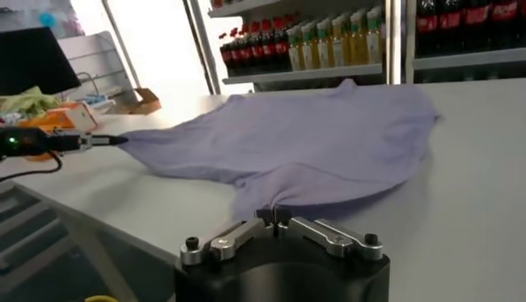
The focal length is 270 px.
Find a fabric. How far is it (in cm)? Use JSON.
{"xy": [315, 148], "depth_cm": 44.8}
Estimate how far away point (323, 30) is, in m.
1.187
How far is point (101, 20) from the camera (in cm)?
289.5
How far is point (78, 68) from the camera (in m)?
2.908
